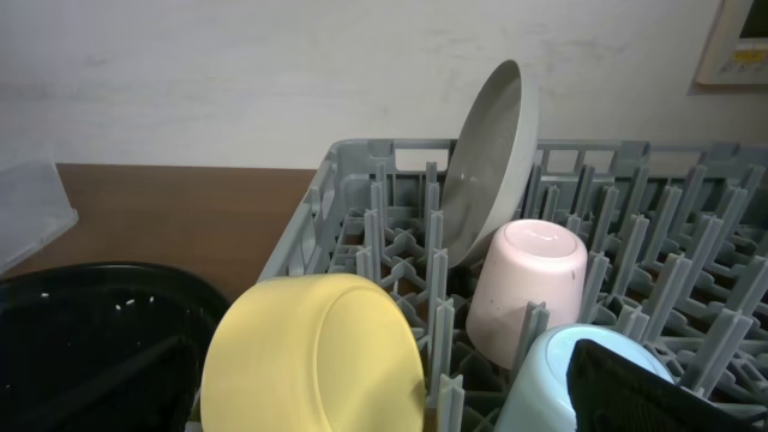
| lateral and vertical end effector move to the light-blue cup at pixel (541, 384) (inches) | right by 3, down by 2 |
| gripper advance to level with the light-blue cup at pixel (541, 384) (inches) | 2 |
